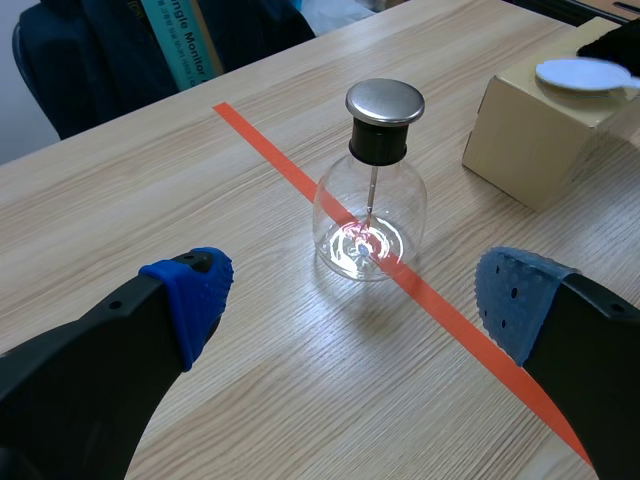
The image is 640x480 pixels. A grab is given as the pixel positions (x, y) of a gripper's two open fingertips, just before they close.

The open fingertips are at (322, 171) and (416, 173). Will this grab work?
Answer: No

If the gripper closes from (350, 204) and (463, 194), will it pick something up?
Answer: No

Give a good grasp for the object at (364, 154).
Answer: [[317, 139], [445, 154]]

